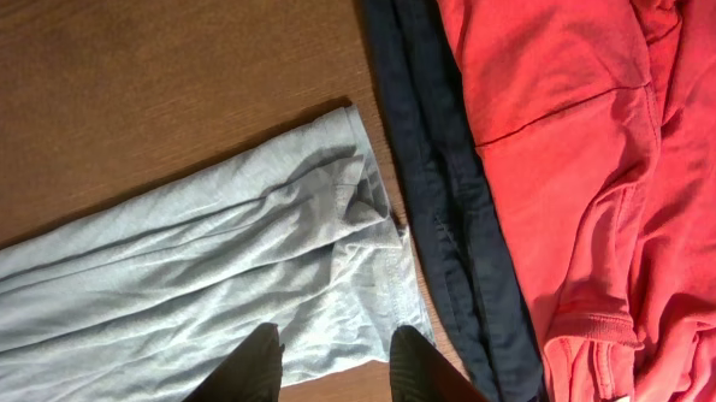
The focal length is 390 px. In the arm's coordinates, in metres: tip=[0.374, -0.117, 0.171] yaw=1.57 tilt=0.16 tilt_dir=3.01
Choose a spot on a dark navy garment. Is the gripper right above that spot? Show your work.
Dark navy garment: pixel (449, 202)
Where the gripper would land: (330, 186)
Offset right in the image ≈ 0.079 m
Offset up in the image ≈ -0.011 m
Image right, in the arm's axes = (cos(yaw), sin(yaw)) = (cos(1.57), sin(1.57)) = (0.001, 1.000)
Image up, in the arm's axes = (-sin(yaw), cos(yaw)) = (-1.000, 0.001)
Move = offset right × image right + offset up × image up = 0.079 × (0.001, 1.000) + (-0.011) × (-1.000, 0.001) = (0.011, 0.079) m
New position = tip + move = (0.374, -0.117) + (0.011, 0.079) = (0.385, -0.038) m
Length of the move = √(0.011² + 0.079²) = 0.080 m
Lined up (within 0.02 m)? 0.080 ≥ 0.02, so no
